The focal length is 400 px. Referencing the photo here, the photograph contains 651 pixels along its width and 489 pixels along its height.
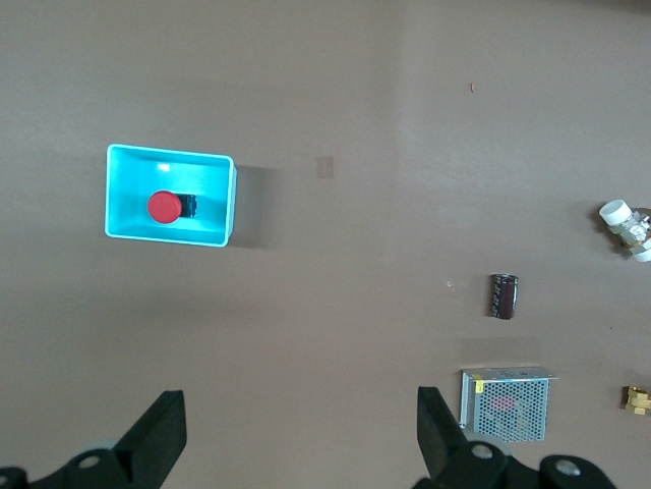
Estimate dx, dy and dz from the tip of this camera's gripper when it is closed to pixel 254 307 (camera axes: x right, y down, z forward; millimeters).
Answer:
(-94, 20, 395)

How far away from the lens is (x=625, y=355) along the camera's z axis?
609mm

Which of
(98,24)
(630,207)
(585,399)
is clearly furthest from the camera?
(585,399)

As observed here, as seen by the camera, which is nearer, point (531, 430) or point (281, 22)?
point (281, 22)

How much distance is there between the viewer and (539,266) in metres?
0.580

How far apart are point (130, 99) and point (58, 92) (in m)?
0.091

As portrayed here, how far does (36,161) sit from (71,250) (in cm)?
12.3

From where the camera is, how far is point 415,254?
565mm

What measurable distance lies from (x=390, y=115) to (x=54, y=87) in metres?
0.440

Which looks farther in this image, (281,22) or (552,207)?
(552,207)

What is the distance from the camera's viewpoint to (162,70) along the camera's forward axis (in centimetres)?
51.0

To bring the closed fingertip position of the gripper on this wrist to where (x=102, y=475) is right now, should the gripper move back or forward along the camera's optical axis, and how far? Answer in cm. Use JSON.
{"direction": "back", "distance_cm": 6.7}

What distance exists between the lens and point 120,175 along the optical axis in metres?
0.477

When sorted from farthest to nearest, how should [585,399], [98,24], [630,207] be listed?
[585,399], [630,207], [98,24]

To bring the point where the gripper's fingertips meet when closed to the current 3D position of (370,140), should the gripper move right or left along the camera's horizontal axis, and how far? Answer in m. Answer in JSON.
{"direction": "right", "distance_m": 0.068}

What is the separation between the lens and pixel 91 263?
0.537 metres

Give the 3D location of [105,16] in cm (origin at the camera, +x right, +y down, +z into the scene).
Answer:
(-28.4, -29.5, 49.7)

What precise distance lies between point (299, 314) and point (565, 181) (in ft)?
1.405

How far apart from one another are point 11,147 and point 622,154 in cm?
84.1

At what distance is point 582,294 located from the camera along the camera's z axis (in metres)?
0.591

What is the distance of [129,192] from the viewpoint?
503mm

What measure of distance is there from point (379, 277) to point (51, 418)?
20.21 inches

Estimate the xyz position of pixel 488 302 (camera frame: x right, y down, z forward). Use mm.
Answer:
(237, 79, 583)

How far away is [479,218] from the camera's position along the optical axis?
56.5 centimetres

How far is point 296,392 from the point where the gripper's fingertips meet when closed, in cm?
44.4

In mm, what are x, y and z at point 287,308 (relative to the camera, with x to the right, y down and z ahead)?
(-59, 84, 563)
